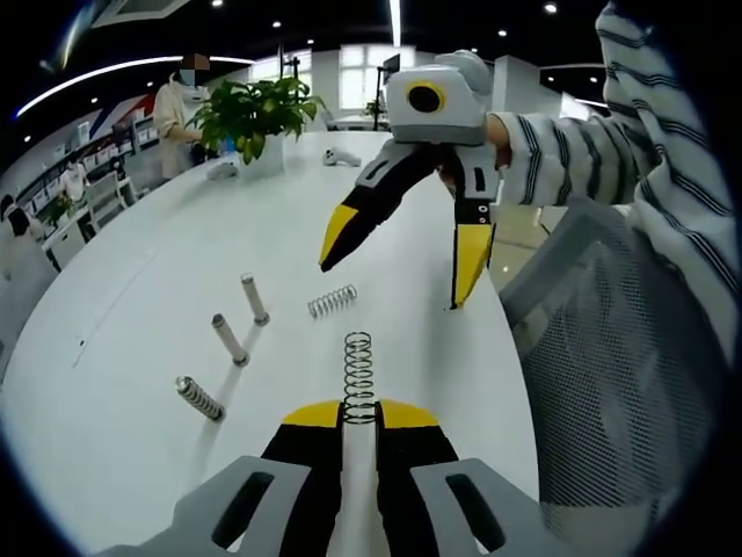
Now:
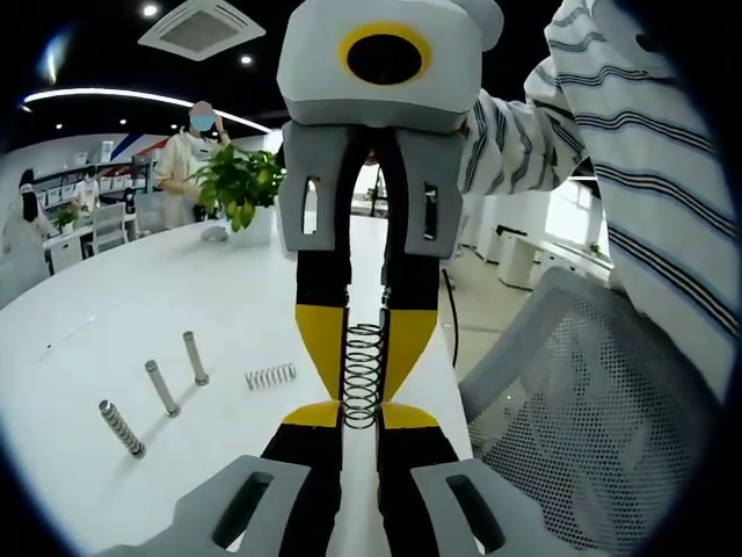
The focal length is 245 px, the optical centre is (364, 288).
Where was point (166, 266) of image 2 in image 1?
[181, 215]
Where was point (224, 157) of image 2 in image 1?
[221, 95]
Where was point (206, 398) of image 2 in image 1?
[271, 338]
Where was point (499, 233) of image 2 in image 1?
hidden
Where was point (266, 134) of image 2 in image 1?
[250, 65]
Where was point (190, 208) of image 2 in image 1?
[188, 153]
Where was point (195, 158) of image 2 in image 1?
[187, 106]
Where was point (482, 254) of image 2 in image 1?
hidden
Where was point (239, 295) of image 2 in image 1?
[271, 225]
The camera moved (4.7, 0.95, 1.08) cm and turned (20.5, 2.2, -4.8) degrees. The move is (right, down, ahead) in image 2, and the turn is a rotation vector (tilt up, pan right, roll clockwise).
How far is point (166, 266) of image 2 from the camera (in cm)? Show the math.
Same point in image 1: (181, 215)
Lens distortion: too large to triangulate
Estimated depth: about 48.6 cm
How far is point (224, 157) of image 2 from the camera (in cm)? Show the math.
Same point in image 1: (221, 95)
Lens distortion: too large to triangulate
Estimated depth: about 57.7 cm
